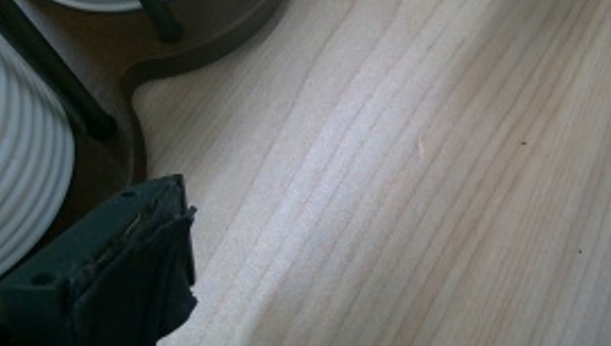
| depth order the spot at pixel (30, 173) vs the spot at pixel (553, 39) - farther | The spot at pixel (553, 39). |
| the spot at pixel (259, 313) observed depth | 13.9 centimeters. |
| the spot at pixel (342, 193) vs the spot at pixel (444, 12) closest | The spot at pixel (342, 193). |
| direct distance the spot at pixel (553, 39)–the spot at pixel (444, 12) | 4.0 centimeters. |
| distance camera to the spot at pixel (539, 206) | 14.5 centimeters. |
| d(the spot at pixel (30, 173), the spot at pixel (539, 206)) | 14.1 centimeters. |
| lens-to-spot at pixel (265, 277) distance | 14.3 centimeters. |
